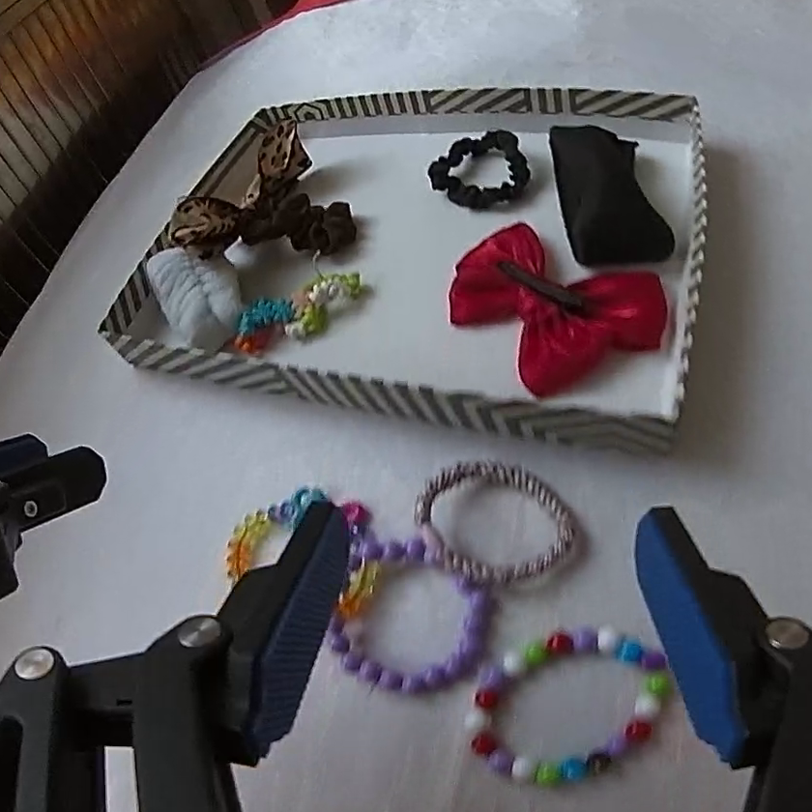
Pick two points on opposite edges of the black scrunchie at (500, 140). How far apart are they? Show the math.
Physical size: about 5.9 cm
Edges: (431, 184), (526, 159)
Apparent size = sqrt((526 - 431)^2 + (184 - 159)^2) = 98 px
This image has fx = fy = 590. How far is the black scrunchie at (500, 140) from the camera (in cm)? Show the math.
Depth = focal length * physical size / apparent size = 590 * 5.9 / 98 = 35.5 cm
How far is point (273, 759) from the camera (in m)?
0.193
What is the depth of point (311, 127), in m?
0.419
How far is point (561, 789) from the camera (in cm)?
17.3
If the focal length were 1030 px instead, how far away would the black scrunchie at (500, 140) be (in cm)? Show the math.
Depth = focal length * physical size / apparent size = 1030 * 5.9 / 98 = 62.0 cm
